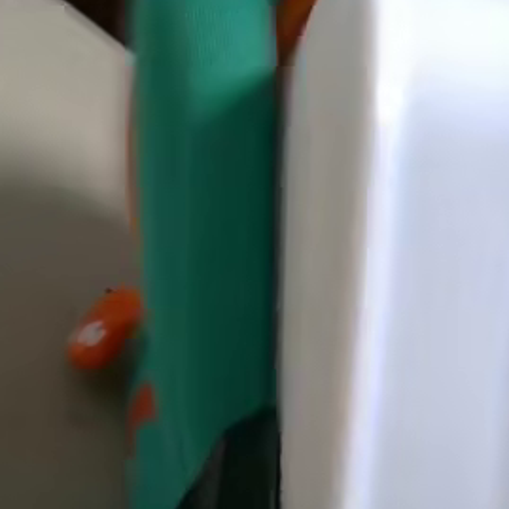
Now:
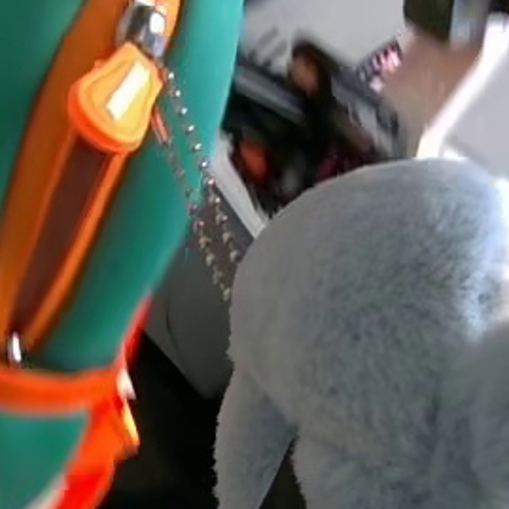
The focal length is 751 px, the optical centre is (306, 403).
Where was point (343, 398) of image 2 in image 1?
moved
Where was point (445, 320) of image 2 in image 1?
moved
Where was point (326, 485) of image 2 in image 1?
moved
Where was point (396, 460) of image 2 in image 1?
moved
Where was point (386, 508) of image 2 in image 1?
moved
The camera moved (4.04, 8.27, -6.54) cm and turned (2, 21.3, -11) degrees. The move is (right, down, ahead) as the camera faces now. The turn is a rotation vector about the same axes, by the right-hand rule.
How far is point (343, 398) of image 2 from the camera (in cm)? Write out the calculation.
Match in image 1: it moved, so can't triangulate
Estimated depth ≈ 8.2 cm
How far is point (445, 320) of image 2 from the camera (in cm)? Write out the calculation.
Match in image 1: it moved, so can't triangulate
Estimated depth ≈ 8.1 cm
